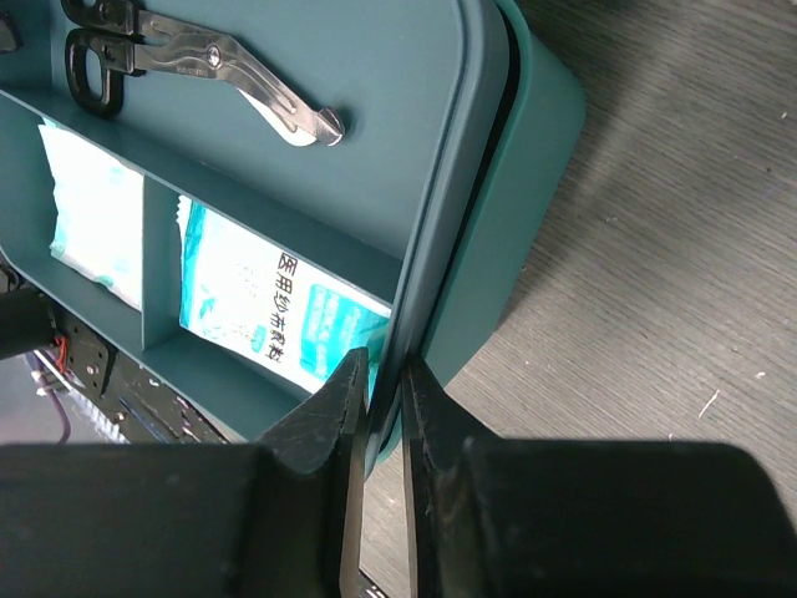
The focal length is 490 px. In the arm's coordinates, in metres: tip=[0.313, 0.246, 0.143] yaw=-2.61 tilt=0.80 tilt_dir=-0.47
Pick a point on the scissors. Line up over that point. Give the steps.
Scissors: pixel (194, 50)
Where the gripper would land: (505, 289)
Offset right in the picture ~ -0.072 m
Offset up in the picture ~ 0.097 m
Picture right, in the arm's axes = (cos(yaw), sin(yaw)) = (cos(-2.61), sin(-2.61)) = (-0.862, -0.507)
Picture up, in the arm's axes = (-sin(yaw), cos(yaw)) = (0.507, -0.862)
Move = offset right * picture right + offset up * picture up = -0.072 * (-0.862, -0.507) + 0.097 * (0.507, -0.862) = (0.111, -0.047) m
Target = tip + move = (0.313, 0.246) + (0.111, -0.047) = (0.424, 0.199) m
Distance to move = sqrt(0.111**2 + (-0.047)**2) = 0.121 m
Already lined up (within 0.02 m)? 0.121 >= 0.02, so no
